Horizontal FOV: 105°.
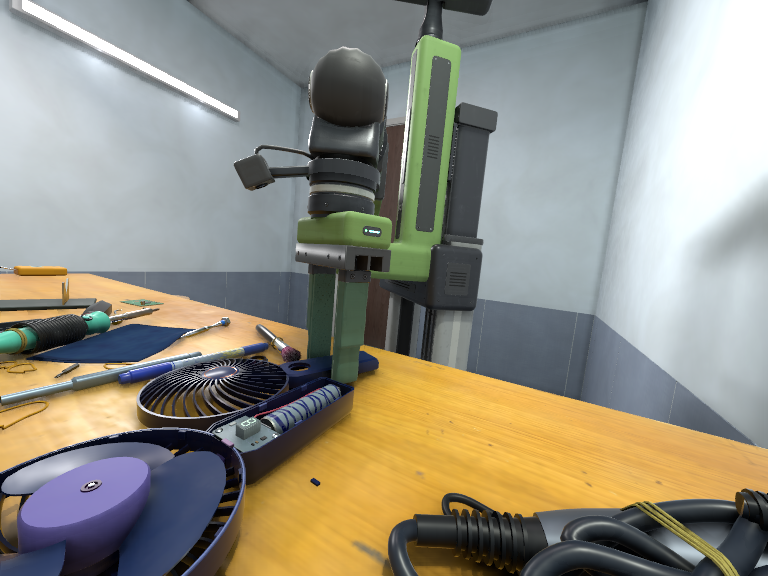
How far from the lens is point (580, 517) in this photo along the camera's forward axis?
11.2cm

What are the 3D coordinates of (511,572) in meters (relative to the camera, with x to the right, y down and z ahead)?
(0.051, 0.115, 0.119)

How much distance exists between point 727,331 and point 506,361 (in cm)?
169.6

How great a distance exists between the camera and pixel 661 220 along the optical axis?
3.387 ft

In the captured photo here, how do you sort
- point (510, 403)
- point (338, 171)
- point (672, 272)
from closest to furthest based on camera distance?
1. point (338, 171)
2. point (510, 403)
3. point (672, 272)

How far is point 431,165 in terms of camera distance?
2.358 ft

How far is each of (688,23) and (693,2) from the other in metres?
0.060

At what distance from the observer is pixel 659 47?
136.8 cm

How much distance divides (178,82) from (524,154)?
2.456m

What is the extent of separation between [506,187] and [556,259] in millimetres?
628

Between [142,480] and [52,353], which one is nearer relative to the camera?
[142,480]

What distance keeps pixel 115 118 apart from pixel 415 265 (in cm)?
226.3

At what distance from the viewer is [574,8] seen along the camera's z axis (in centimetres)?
183.8

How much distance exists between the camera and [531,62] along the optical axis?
6.707 ft

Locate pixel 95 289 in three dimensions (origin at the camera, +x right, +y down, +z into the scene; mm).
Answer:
(-630, 3, 642)

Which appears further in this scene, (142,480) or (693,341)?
(693,341)

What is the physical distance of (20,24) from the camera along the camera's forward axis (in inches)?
57.24

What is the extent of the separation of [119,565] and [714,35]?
4.955ft

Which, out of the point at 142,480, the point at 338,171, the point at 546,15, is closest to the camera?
the point at 142,480

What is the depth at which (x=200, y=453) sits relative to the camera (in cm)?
14.2

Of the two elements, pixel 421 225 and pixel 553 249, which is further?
pixel 553 249

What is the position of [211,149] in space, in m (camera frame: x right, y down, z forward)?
(-1.367, -1.097, 2.327)

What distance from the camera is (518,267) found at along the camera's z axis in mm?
2144
